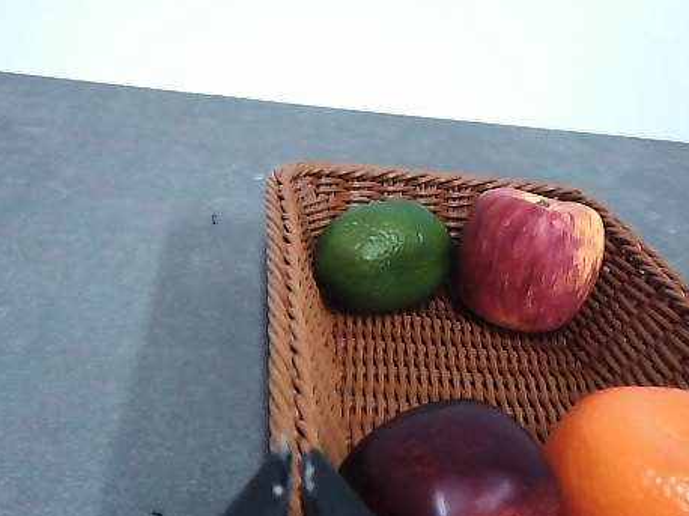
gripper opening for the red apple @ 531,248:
6.7 cm
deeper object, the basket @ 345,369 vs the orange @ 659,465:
The basket
